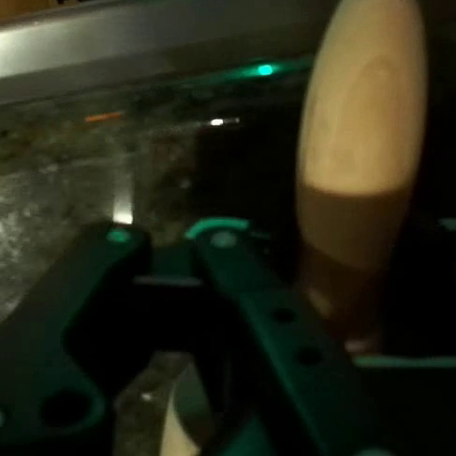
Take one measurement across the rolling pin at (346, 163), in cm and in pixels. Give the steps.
Real size ~ 2.2 cm
Endpoints: (297, 154), (415, 176)
Apparent size = sqrt((415 - 297)**2 + (176 - 154)**2) = 120 px
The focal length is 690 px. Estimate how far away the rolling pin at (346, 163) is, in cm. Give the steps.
Distance = focal length * real size / apparent size = 690 * 2.2 / 120 = 12.7 cm
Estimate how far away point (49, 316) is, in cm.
10.3
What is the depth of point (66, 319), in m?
0.10
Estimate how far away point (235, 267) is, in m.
0.12
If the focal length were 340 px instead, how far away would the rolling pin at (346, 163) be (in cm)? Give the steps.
Distance = focal length * real size / apparent size = 340 * 2.2 / 120 = 6.2 cm
